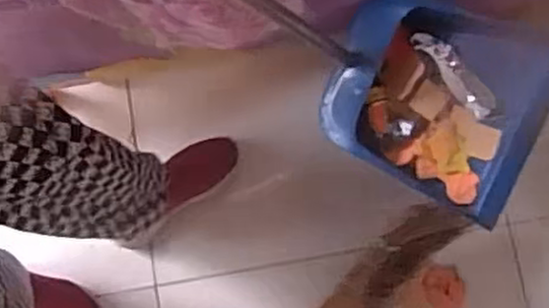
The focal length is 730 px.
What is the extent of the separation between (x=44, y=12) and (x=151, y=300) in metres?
0.584

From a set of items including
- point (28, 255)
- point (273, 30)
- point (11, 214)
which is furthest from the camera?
point (28, 255)

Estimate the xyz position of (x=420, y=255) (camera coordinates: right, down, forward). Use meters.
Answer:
(0.215, 0.150, 1.064)

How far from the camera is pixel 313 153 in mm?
1256

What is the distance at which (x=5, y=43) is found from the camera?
2.761 feet

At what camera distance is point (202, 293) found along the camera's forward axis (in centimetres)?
122.5

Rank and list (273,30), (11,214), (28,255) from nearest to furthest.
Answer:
(11,214)
(273,30)
(28,255)

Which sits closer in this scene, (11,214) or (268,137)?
(11,214)

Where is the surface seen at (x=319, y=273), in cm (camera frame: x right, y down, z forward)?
(7.6, 19.9, 121.2)

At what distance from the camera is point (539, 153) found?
3.994 ft

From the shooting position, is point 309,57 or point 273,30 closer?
point 273,30

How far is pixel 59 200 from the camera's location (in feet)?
2.880

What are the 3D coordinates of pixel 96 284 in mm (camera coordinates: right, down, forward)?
(-295, 217, 1215)

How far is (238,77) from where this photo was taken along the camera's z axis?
1.271 meters

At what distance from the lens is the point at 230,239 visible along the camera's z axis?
1.248 m

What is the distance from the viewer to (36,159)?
749 millimetres

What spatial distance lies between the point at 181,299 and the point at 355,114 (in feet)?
1.633

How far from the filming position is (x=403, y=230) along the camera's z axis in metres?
1.029

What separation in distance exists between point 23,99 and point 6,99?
0.088 ft

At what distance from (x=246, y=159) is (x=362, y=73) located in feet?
1.360

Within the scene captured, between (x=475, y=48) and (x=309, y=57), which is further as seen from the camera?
(x=309, y=57)

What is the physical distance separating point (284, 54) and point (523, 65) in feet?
1.494

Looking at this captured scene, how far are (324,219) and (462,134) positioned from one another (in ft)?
1.213
